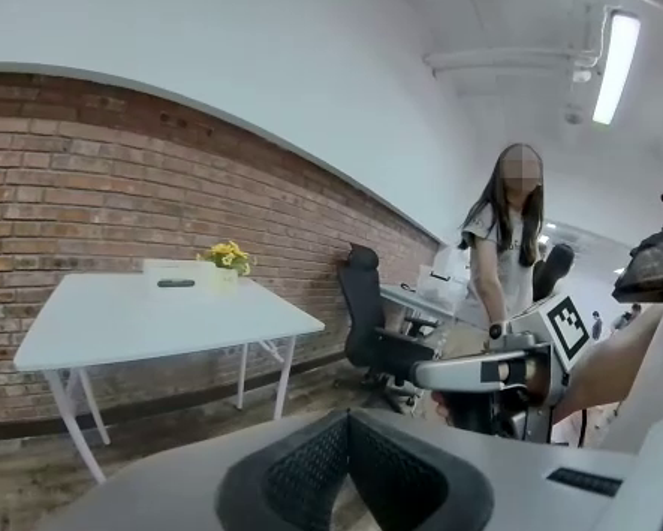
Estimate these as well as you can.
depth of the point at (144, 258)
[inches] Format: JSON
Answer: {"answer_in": 30.9}
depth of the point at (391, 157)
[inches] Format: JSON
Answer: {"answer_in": 61.5}
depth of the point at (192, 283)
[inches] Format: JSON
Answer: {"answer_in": 26.6}
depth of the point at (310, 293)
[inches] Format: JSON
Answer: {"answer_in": 59.6}
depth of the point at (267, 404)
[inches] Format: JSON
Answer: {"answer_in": 47.8}
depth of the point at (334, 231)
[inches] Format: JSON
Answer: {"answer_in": 60.6}
